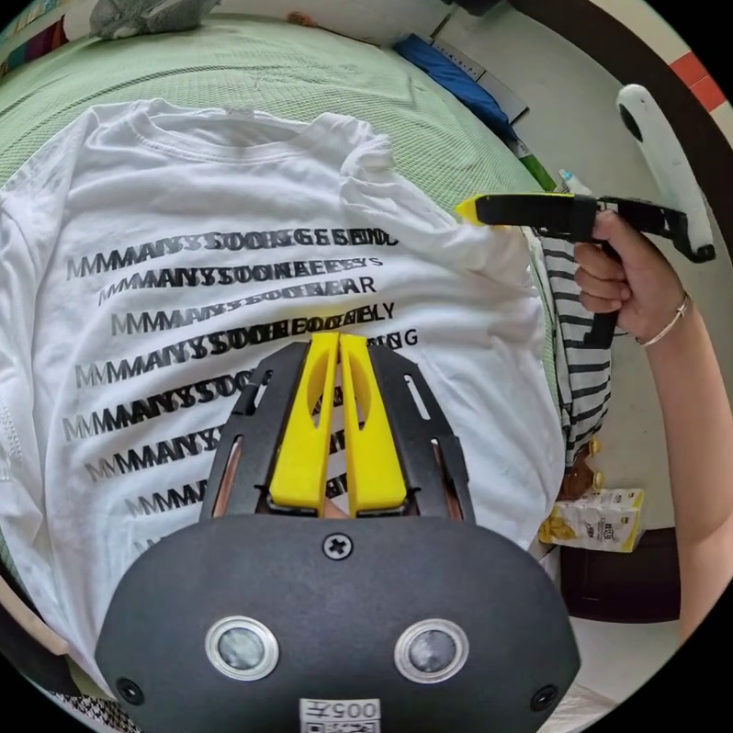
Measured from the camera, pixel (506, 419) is 0.26 meters away.
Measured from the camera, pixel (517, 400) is 0.27 meters away.
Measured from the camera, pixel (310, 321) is 0.17 meters away.
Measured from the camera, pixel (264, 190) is 0.17 meters away.
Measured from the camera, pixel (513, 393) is 0.27 meters away.
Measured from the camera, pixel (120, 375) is 0.11 meters away.
